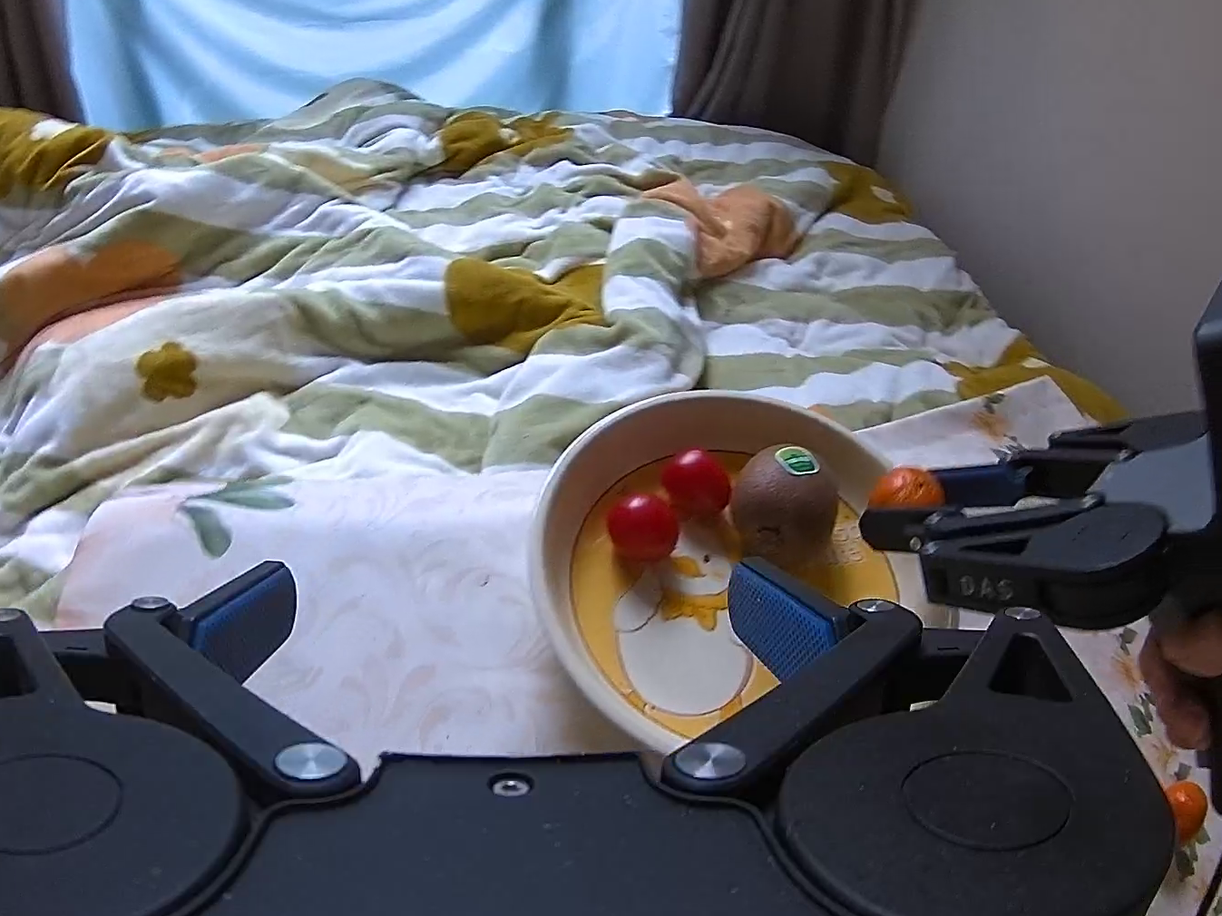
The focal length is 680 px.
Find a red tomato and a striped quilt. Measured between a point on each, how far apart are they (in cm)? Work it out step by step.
Red tomato: pixel (643, 526), depth ≈ 27.9 cm
Striped quilt: pixel (371, 285), depth ≈ 67.6 cm
Difference across the image ≈ 26.7 cm
Depth difference = 67.6 - 27.9 = 39.7 cm
Total distance = sqrt(difference across the image^2 + depth difference^2) = sqrt(26.7^2 + 39.7^2) = 47.8 cm
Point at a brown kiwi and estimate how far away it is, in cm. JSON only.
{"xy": [784, 493], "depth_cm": 26.9}
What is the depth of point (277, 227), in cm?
76.7
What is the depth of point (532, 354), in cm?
61.8
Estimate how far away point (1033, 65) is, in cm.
69.9
